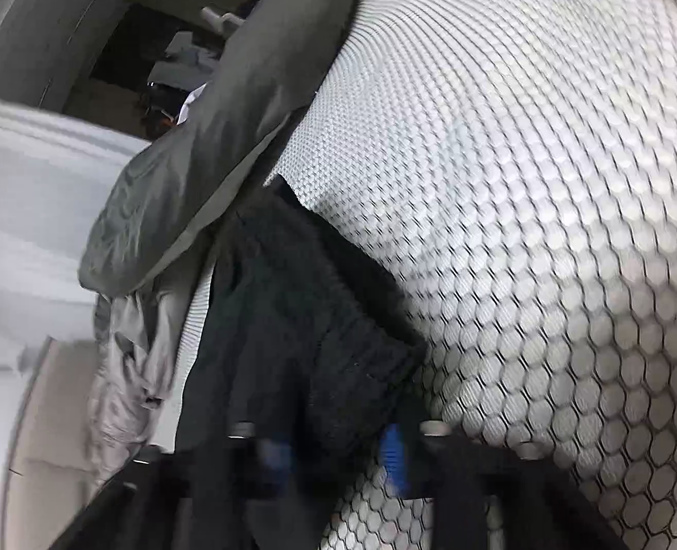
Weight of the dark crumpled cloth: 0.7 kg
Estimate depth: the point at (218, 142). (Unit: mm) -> 435 millimetres
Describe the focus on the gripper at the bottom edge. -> Blurry and out of focus
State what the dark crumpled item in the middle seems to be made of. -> It seems to be made of soft fabric.
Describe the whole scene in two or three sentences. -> A dark, crumpled piece of cloth lies on a pale surface covered in a honeycomb-like pattern, with a grey pillow-like item and some bunched grey fabric beside it. The view is tilted, and a blurry dark gripper with blue parts is at the bottom edge. A dim, cluttered area is visible in the upper left.
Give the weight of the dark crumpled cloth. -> 0.7 kg
